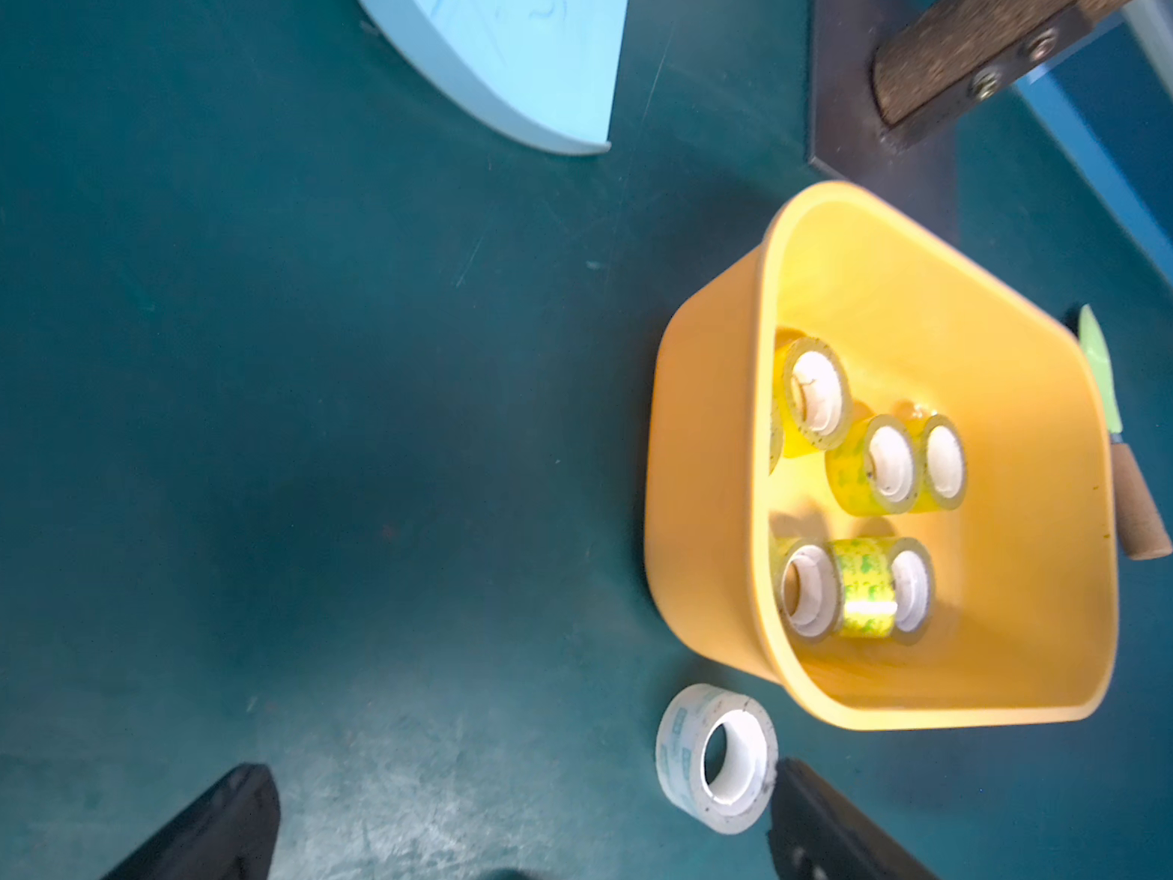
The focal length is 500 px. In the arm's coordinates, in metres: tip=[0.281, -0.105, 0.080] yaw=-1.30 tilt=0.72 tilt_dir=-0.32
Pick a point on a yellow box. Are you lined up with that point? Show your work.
Yellow box: at (939, 338)
Spot straight below the gripper: (428, 674)
Error right in the picture ≈ 0.225 m
Error up in the picture ≈ 0.123 m
Picture right, in the arm's axes = (cos(yaw), sin(yaw)) = (cos(-1.30), sin(-1.30)) = (0.267, -0.964)
Picture up, in the arm's axes = (-sin(yaw), cos(yaw)) = (0.964, 0.267)
Move = error right · picture right + error up · picture up = 0.225 · (0.267, -0.964) + 0.123 · (0.964, 0.267) = (0.179, -0.184) m
Target = tip + move = (0.281, -0.105) + (0.179, -0.184) = (0.460, -0.289) m
Length of the move = √(0.179² + (-0.184)²) = 0.257 m
Lined up (within 0.02 m)? 0.257 ≥ 0.02, so no
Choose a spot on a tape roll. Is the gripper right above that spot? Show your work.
Tape roll: at (724, 800)
Spot straight below the gripper: (428, 674)
Error right in the picture ≈ 0.109 m
Error up in the picture ≈ -0.051 m
Picture right, in the arm's axes = (cos(yaw), sin(yaw)) = (cos(-1.30), sin(-1.30)) = (0.267, -0.964)
Picture up, in the arm's axes = (-sin(yaw), cos(yaw)) = (0.964, 0.267)
Move = error right · picture right + error up · picture up = 0.109 · (0.267, -0.964) + (-0.051) · (0.964, 0.267) = (-0.020, -0.119) m
Target = tip + move = (0.281, -0.105) + (-0.020, -0.119) = (0.261, -0.224) m
Length of the move = √((-0.020)² + (-0.119)²) = 0.121 m
Lined up (within 0.02 m)? 0.121 ≥ 0.02, so no
